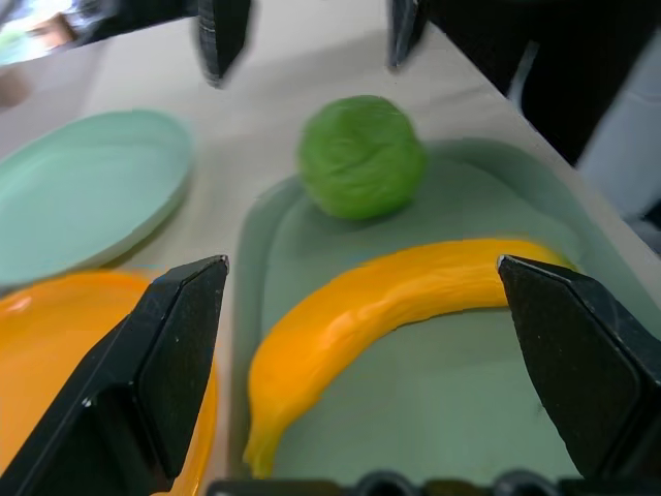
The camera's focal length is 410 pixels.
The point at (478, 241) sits 0.193 m from the camera.
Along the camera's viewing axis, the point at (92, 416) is 0.057 m out.
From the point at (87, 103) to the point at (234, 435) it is 0.424 m.
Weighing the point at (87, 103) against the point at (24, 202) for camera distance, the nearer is the point at (24, 202).
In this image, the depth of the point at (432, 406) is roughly 0.172 m.
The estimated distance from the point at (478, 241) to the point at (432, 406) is 0.078 m.
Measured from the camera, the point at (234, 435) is 0.178 m away.
